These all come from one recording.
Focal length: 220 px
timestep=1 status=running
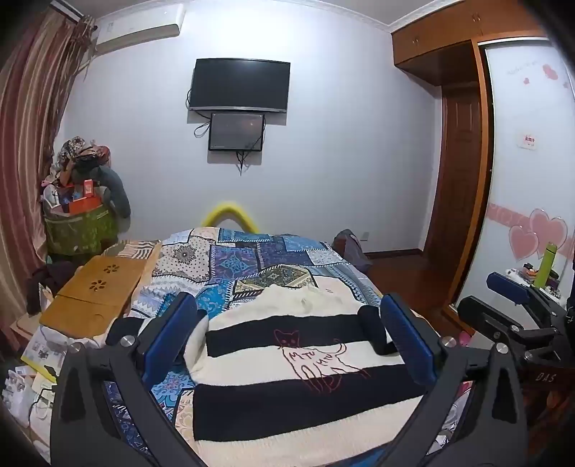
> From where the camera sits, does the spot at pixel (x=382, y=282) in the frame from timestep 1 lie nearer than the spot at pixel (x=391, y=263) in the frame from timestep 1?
Yep.
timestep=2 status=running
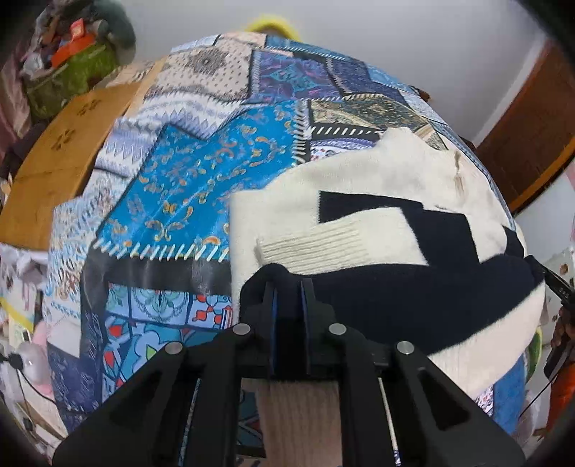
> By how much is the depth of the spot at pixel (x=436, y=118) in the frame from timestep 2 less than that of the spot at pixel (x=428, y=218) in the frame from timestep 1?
179 cm.
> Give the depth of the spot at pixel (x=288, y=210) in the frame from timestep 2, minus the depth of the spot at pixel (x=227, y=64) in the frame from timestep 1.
-108 cm.
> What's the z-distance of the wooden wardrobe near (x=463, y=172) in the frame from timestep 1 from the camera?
166 cm.
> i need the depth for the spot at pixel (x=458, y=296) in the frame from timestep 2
14 cm.
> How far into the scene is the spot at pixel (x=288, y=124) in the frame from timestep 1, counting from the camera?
160 cm.
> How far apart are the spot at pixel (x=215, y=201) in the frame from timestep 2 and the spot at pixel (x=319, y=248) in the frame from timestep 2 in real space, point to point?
11 cm.
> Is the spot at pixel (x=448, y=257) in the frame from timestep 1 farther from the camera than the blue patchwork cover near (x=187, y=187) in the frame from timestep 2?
Yep.
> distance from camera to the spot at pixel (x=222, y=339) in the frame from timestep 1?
41 cm.
